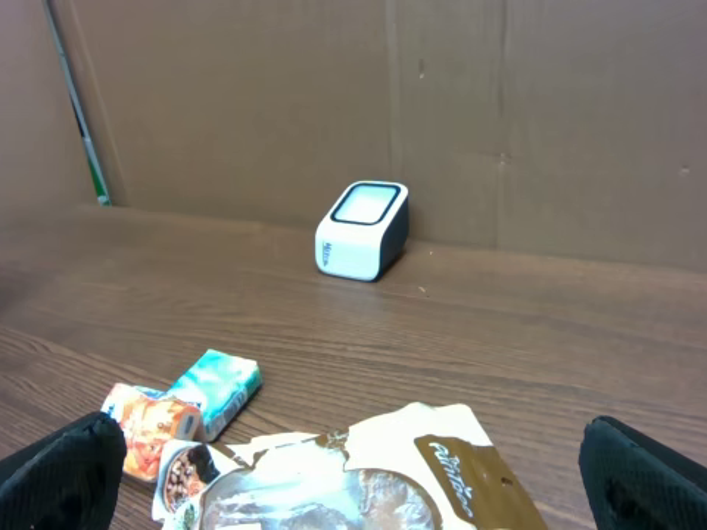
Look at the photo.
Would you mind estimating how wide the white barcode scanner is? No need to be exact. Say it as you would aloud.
twelve centimetres

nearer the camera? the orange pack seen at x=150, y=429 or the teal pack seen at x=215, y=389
the orange pack

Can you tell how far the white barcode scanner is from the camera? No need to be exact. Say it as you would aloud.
fifty-six centimetres

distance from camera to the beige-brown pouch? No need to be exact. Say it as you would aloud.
twenty-nine centimetres

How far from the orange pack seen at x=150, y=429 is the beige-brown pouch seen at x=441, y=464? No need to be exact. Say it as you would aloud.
nineteen centimetres

